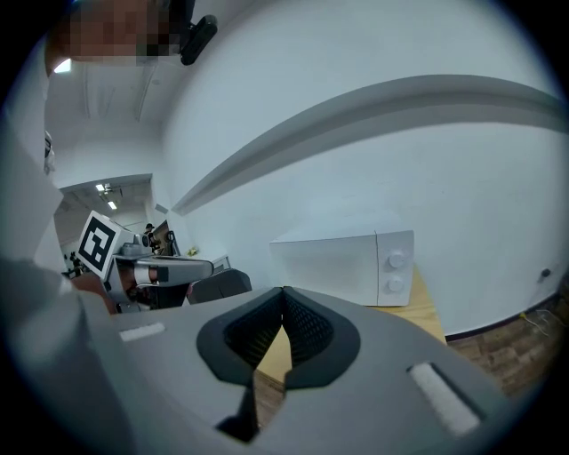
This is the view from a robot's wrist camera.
Question: Tell me the distance between the camera and the spot at pixel (382, 258). (in millimeters) Reply in plain English.
Answer: The depth is 304 millimetres.

Question: What's the camera's distance to the spot at pixel (184, 240)? (in millimeters) Reply in plain English.
Answer: The camera is 1894 millimetres from the spot at pixel (184, 240).

Question: Is the spot at pixel (305, 179) farther from the camera than the spot at pixel (355, 166)? Reply YES or NO.
Answer: YES

Question: The spot at pixel (260, 167) is how far from the spot at pixel (355, 166)? (in millimeters) Reply in plain English.
Answer: About 596 millimetres, straight-line.

Question: If you stretched a string from the spot at pixel (184, 240) straight to the spot at pixel (305, 179), how long would it be? (in millimeters) Reply in plain English.
Answer: It comes to 2173 millimetres.

Question: Tell me how far into the scene the spot at pixel (385, 201) sits, measured from the camera. (in millimeters) Reply in plain English.
Answer: Roughly 529 millimetres from the viewpoint.

Question: which one is more distant the spot at pixel (260, 167) or the spot at pixel (331, 248)
Reply in plain English.
Answer: Probably the spot at pixel (260, 167).

